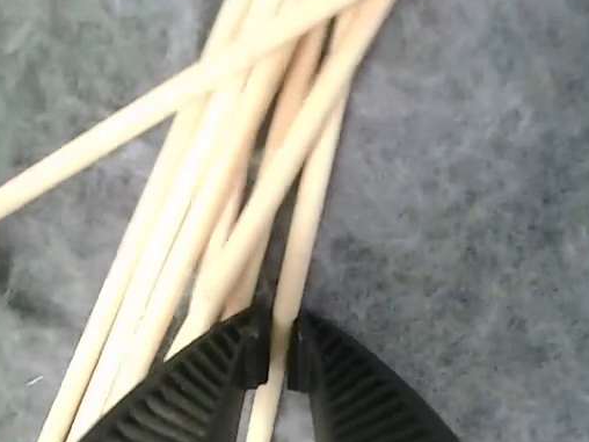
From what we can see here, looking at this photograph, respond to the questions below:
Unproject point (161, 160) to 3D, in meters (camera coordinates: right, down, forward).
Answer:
(-0.028, -0.013, 0.114)

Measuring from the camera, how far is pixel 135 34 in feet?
0.383

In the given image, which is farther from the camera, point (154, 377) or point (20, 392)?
point (20, 392)

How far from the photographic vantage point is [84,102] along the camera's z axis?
120 mm

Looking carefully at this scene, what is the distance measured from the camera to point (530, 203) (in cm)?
11.1

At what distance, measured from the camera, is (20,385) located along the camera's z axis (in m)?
0.130

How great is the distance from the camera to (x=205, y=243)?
116mm

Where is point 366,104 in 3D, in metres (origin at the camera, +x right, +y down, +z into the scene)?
(0.016, -0.025, 0.112)

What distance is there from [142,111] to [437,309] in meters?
0.078

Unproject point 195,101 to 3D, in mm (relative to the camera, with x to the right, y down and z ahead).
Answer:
(-21, -25, 112)

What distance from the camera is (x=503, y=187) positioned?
0.364 ft

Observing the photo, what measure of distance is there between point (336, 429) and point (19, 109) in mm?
98

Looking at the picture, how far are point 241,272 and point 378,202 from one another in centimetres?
3.4

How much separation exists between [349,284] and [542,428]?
5.5cm

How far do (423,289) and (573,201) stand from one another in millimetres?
36

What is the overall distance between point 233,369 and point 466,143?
0.220ft

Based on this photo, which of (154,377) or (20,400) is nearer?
(154,377)

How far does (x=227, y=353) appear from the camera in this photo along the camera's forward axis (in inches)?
4.23

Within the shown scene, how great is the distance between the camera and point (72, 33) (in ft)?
0.390

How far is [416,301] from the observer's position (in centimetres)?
11.6
